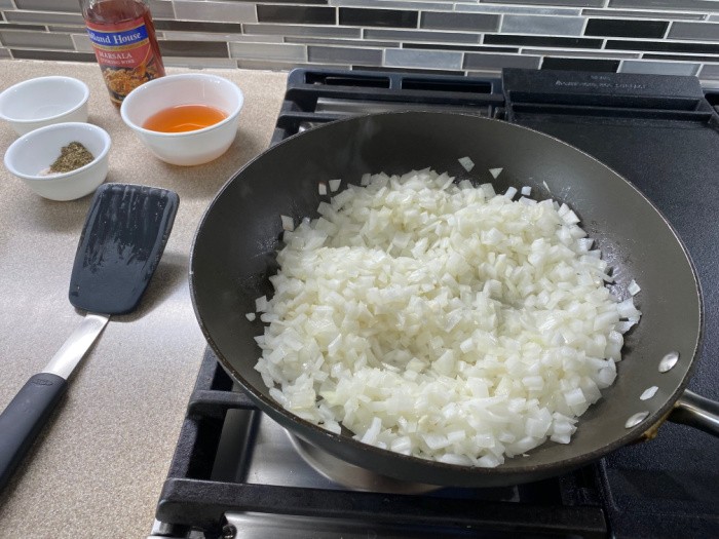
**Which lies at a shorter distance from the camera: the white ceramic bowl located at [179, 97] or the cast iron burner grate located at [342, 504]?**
the cast iron burner grate

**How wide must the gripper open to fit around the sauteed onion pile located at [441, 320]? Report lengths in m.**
0.238 m

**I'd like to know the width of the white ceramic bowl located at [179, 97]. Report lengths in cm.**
10.2 cm

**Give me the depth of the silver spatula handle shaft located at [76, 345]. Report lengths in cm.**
51.7 cm

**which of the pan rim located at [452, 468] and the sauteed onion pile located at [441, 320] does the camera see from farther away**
the sauteed onion pile

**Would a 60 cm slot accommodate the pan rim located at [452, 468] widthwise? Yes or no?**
yes

